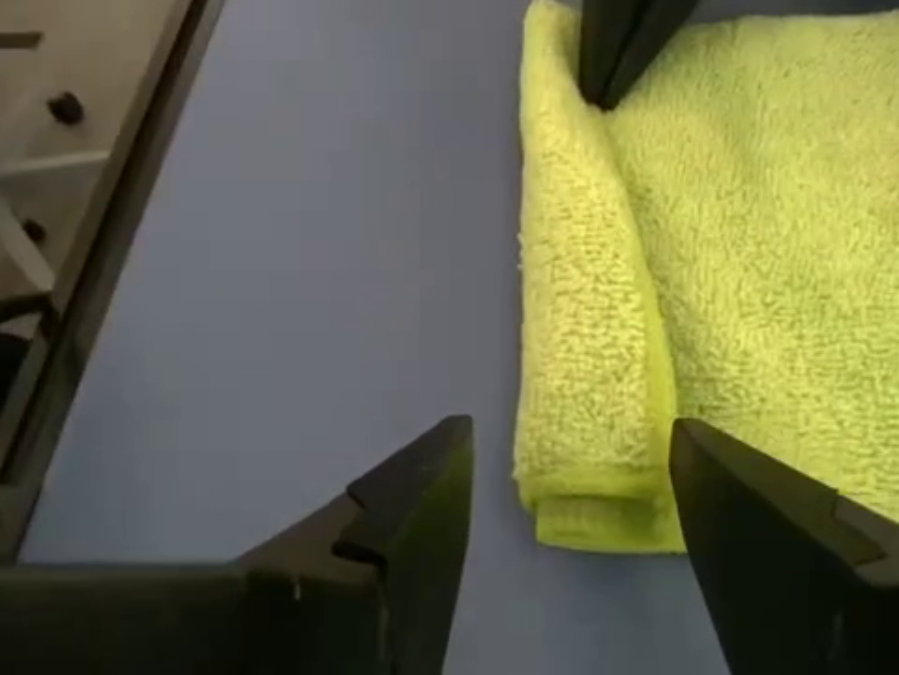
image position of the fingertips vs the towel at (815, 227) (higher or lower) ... lower
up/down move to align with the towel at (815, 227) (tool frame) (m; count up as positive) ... +0.028
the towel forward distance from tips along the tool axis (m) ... 0.062
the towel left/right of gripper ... right
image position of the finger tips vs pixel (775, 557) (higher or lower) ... higher
